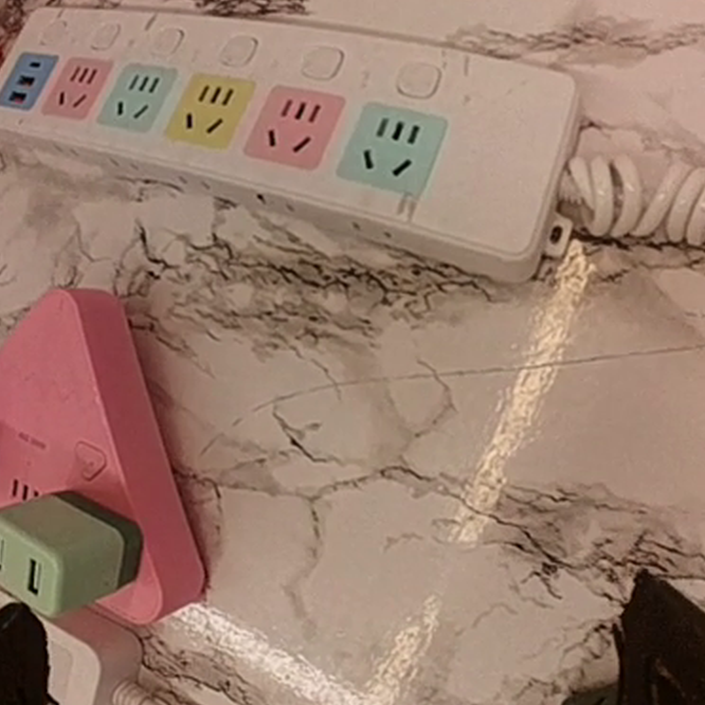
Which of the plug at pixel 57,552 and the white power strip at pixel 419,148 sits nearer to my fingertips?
the plug

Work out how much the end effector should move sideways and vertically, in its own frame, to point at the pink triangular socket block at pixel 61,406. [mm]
left: 100 mm / down: 49 mm

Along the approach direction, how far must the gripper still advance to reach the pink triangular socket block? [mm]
139 mm

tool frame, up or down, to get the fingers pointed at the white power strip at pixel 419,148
up

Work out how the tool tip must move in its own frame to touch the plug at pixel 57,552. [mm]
left: 82 mm / down: 60 mm / forward: 73 mm

